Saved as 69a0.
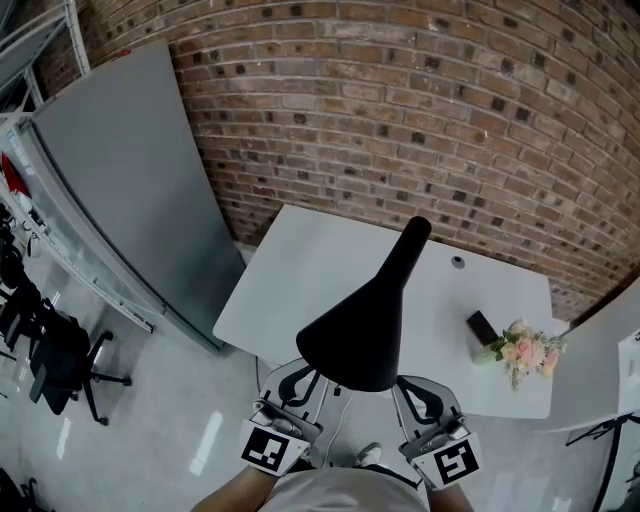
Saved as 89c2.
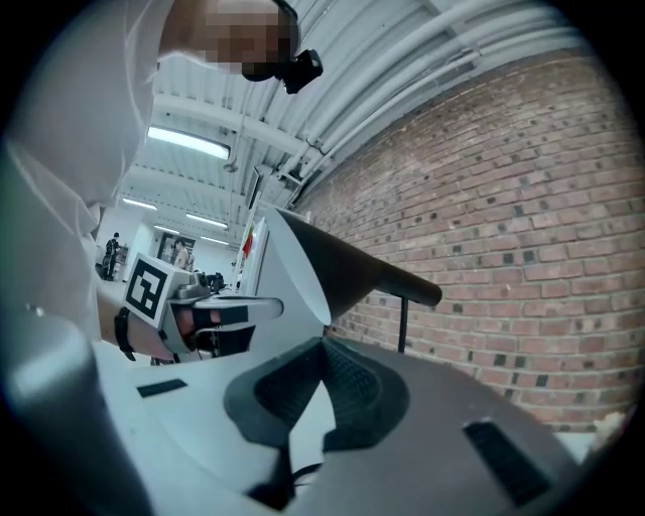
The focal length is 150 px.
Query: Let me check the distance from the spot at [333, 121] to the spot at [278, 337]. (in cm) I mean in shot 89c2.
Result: 184.7 cm
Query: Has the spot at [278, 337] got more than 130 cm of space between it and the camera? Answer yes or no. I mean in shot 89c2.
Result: No
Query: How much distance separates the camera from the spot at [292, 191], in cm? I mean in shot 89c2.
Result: 221.5 cm
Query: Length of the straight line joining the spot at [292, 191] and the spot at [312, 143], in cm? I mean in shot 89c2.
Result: 100.3 cm
